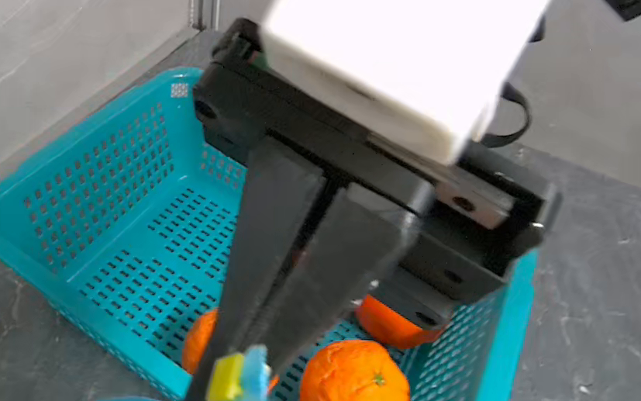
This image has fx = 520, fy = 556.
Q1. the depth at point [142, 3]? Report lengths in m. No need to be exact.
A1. 0.67 m.

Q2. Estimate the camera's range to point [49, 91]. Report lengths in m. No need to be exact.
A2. 0.56 m.

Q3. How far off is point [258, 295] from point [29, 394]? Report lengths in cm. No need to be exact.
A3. 32 cm.

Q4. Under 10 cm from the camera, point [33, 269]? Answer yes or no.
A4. No.

